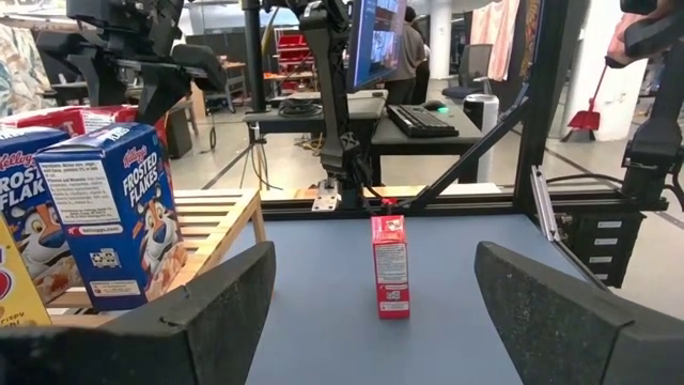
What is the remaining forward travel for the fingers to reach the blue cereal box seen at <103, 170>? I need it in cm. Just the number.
10.2

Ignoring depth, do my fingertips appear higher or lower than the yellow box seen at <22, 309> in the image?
higher

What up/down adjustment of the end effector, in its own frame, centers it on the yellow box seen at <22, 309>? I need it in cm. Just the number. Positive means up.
-5.9

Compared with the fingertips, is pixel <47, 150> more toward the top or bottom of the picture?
top

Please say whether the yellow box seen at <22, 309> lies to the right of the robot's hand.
no

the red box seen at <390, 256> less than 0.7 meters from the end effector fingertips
yes

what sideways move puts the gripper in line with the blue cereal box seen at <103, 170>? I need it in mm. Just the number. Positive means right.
-156

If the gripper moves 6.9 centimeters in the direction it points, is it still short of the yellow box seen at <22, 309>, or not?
no

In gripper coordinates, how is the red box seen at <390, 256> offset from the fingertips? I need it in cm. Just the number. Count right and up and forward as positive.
[4.4, -15.4, 27.0]

